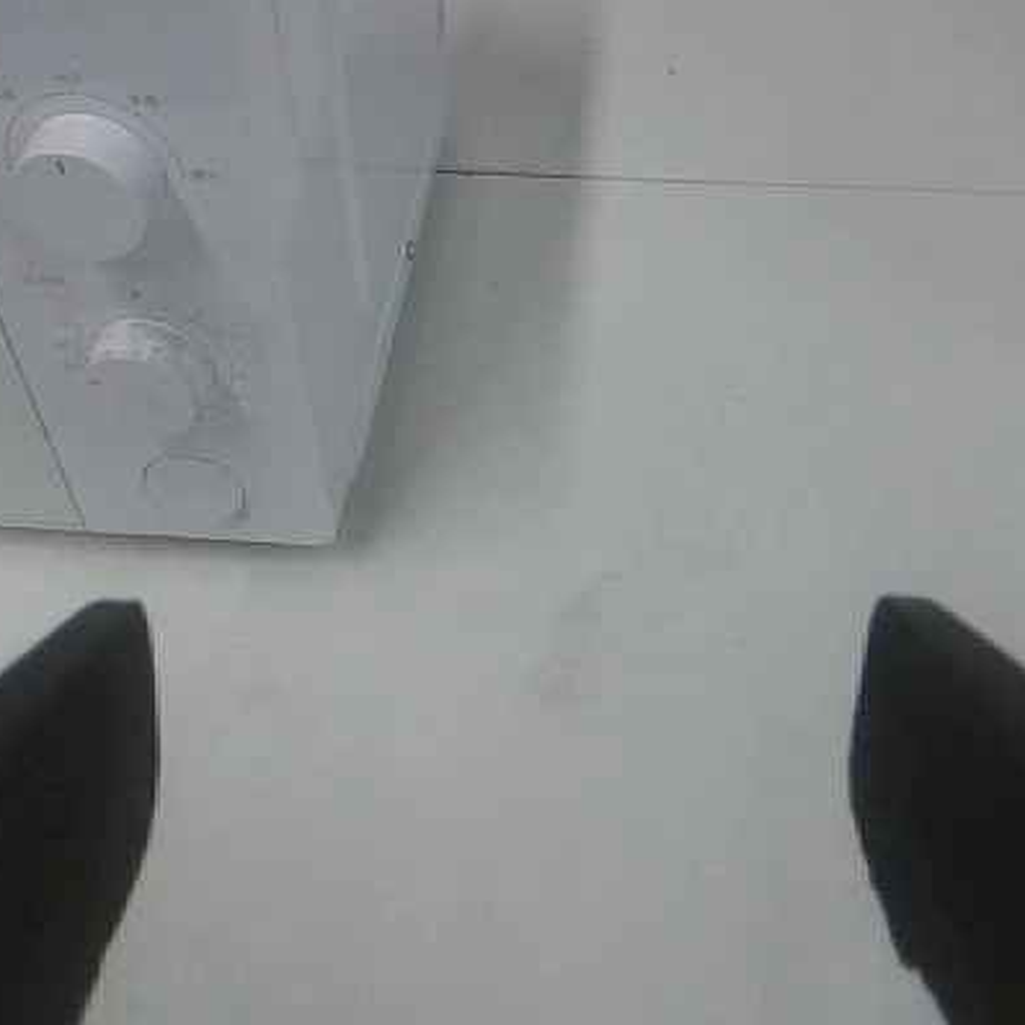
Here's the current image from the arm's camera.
Q: how wide the timer knob near x=151, y=373 is (inches)? Return JSON.
A: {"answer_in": 1.5}
Q: So which is further, the microwave near x=60, y=76 or the timer knob near x=151, y=373? Return JSON.
A: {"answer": "timer knob"}
